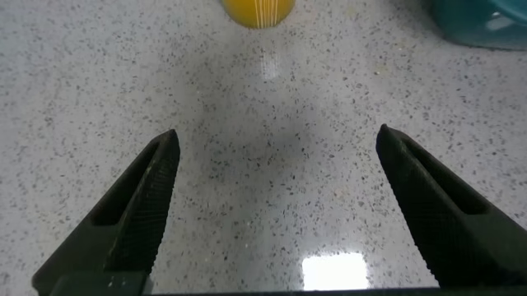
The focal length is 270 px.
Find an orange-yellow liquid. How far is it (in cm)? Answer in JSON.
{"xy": [257, 13], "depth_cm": 23.3}
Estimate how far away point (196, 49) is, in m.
0.253
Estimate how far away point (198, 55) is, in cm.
25.3
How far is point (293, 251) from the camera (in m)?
0.223
